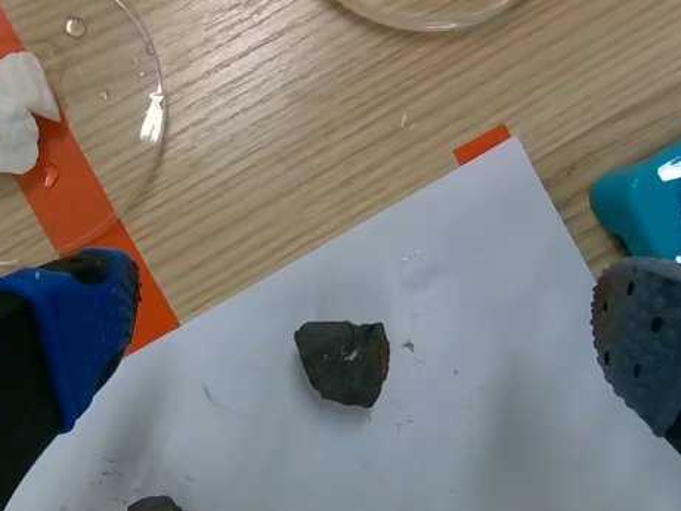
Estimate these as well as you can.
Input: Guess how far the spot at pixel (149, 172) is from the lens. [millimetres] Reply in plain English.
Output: The spot at pixel (149, 172) has a depth from the camera of 163 mm.
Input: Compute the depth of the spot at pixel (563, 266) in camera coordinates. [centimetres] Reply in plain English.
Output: The spot at pixel (563, 266) lies at roughly 18.1 cm from the camera.
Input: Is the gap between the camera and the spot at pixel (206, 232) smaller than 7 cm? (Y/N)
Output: N
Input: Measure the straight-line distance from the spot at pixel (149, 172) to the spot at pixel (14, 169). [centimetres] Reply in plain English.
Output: Measured point to point, the spot at pixel (149, 172) and the spot at pixel (14, 169) are 3.6 cm apart.
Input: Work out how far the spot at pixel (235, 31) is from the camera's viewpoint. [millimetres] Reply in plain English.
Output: Relative to the camera, the spot at pixel (235, 31) sits at a depth of 172 mm.
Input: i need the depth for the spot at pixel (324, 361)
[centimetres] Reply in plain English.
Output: Relative to the camera, the spot at pixel (324, 361) sits at a depth of 15.0 cm.
